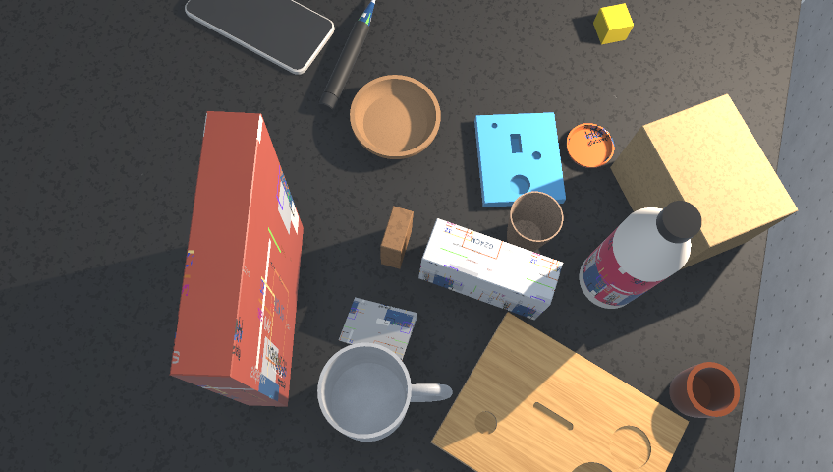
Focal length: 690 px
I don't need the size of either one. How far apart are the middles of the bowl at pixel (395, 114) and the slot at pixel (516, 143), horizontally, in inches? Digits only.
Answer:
5.0
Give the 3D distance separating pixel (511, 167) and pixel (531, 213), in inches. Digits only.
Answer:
2.2
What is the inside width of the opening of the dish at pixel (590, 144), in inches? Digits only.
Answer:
1.8
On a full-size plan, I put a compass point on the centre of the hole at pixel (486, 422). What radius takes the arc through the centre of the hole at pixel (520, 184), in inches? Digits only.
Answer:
9.4
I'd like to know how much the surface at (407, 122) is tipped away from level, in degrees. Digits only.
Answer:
0
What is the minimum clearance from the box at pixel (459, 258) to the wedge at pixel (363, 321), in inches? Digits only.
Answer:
1.5
